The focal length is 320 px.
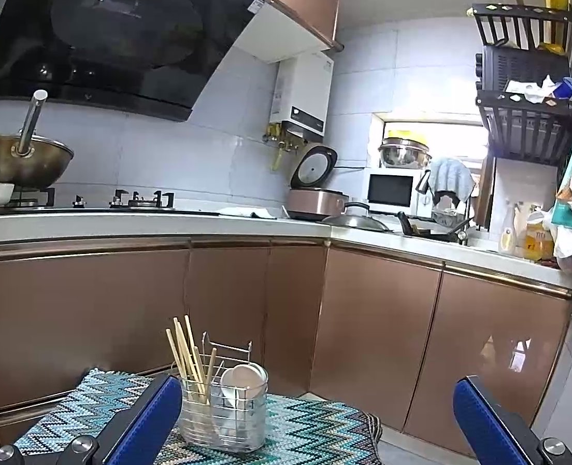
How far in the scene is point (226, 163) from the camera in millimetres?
1505

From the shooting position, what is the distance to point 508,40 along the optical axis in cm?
83.7

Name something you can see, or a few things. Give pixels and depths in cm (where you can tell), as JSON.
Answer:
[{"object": "wire utensil holder", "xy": [225, 416]}, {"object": "white counter", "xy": [129, 225], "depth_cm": 63.0}]

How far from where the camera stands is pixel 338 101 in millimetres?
1864

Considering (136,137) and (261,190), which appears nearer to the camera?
(136,137)

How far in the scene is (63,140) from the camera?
3.033 feet

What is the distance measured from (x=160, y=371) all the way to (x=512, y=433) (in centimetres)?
81.1

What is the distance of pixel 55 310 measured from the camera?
0.510 m

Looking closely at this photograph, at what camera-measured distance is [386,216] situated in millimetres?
1620

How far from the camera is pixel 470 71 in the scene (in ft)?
4.469

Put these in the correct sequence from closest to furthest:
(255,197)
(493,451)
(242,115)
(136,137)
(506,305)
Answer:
(493,451) → (506,305) → (136,137) → (242,115) → (255,197)

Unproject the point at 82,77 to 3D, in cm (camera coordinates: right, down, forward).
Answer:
(-69.7, -55.5, 83.2)

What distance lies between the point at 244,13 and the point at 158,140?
1.999ft

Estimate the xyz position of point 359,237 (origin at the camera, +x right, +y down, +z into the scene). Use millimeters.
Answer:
(264, 16, 1135)

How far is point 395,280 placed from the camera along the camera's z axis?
103.7 centimetres

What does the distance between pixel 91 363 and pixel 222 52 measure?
1.112 m

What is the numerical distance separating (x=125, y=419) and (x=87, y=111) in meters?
1.250

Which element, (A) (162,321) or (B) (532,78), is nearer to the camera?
(A) (162,321)
